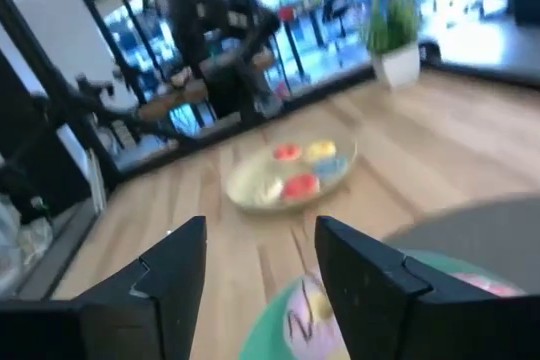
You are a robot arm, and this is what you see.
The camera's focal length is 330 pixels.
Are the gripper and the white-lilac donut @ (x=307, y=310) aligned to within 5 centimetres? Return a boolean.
False

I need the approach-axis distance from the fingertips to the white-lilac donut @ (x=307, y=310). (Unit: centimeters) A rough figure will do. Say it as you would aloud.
Nine centimetres

